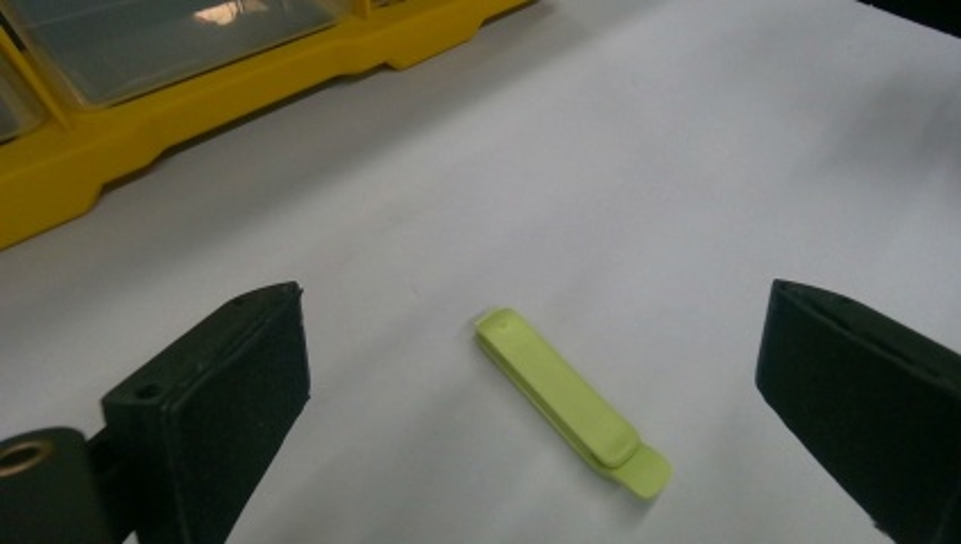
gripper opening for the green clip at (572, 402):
1.5 centimetres.
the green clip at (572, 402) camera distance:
13.5 centimetres.
